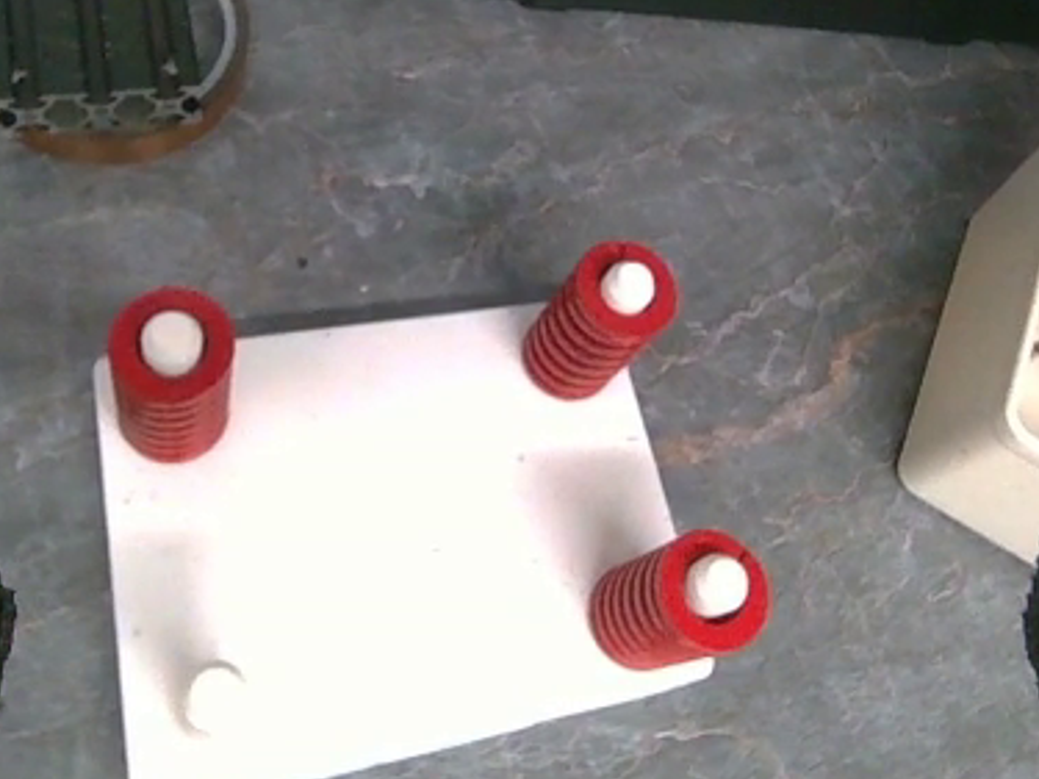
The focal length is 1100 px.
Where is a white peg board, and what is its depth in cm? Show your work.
Location: (372, 547)
Edge pixels: (110, 594), (663, 490)
Size in the image = √((663 − 110)² + (594 − 490)²) = 563 px
Actual size ≈ 15.8 cm
Depth = focal length × actual size / size in the image = 1100 × 15.8 / 563 = 30.9 cm
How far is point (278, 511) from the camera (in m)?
0.297
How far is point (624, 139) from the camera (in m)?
0.409
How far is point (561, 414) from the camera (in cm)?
33.5
